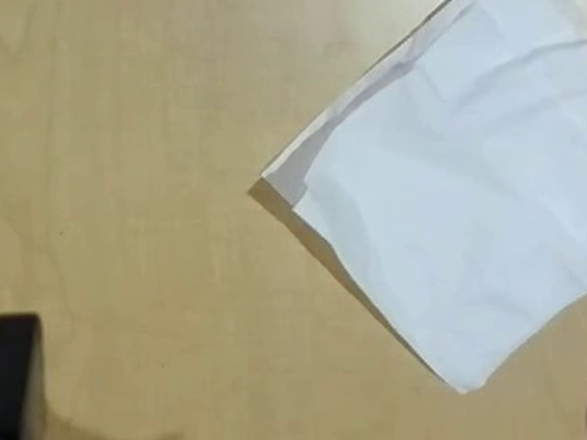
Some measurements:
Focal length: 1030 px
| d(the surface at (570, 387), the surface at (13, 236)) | 38.3 cm. |
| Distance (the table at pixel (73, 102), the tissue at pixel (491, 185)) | 25.8 cm. |
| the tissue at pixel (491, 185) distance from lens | 65.0 cm. |
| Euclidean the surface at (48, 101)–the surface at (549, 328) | 35.7 cm. |
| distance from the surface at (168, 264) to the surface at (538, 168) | 23.2 cm. |
